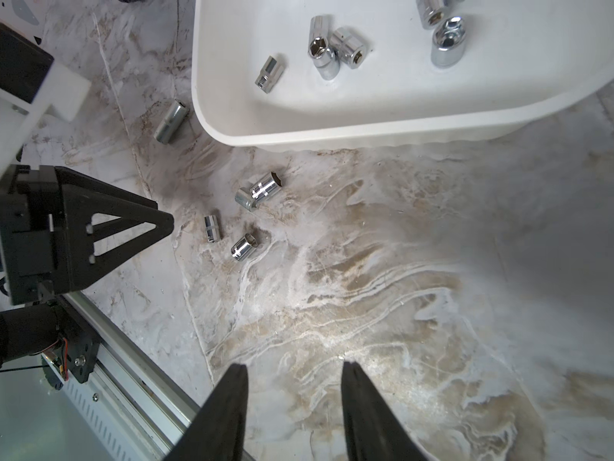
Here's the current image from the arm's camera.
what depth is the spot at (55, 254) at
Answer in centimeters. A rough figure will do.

16

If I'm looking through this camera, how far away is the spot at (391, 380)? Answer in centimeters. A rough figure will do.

20

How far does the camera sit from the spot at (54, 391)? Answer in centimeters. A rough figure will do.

38

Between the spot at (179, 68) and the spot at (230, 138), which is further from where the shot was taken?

spot at (179, 68)

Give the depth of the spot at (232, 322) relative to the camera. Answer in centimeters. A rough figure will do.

25

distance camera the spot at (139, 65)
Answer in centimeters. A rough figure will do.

32

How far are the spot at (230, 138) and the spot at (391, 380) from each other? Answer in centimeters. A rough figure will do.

20

